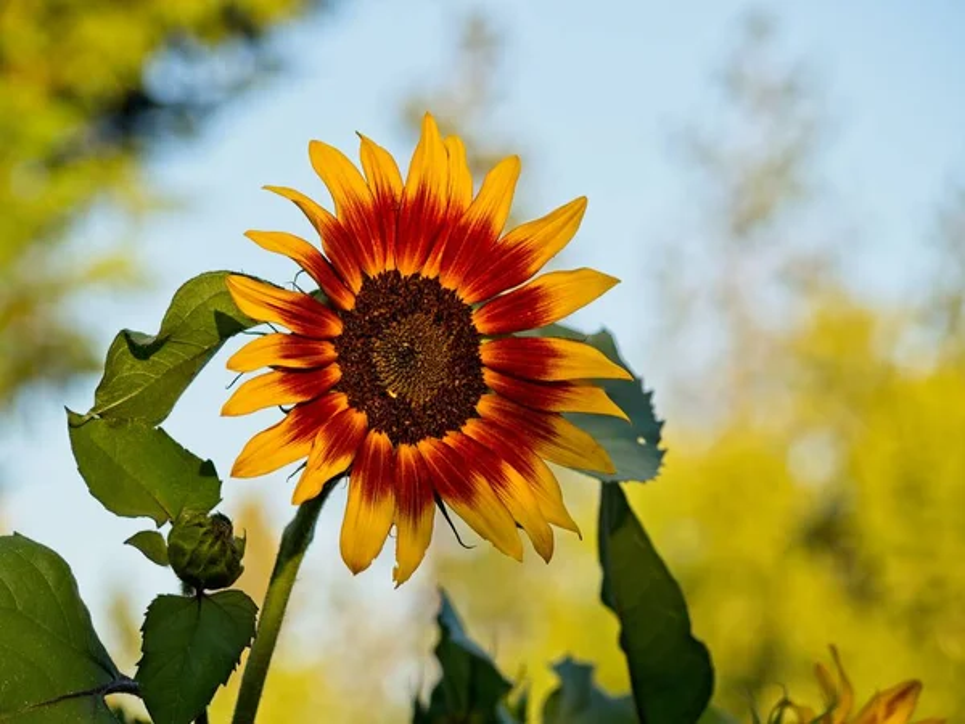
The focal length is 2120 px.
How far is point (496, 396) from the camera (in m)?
0.633
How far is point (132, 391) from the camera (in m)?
0.616
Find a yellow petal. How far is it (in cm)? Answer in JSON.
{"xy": [549, 359], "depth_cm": 62.3}
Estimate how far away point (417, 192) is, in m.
0.631
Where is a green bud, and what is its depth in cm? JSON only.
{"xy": [205, 551], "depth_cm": 60.3}
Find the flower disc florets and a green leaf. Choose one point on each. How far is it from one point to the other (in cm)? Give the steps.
Flower disc florets: pixel (410, 357), depth ≈ 63.0 cm
Green leaf: pixel (168, 351), depth ≈ 60.9 cm
Gap across the image ≈ 6.9 cm
Depth gap = 63.0 - 60.9 = 2.1 cm
Straight-line distance = √(gap across the image² + depth gap²) = √(6.9² + 2.1²) = 7.2 cm
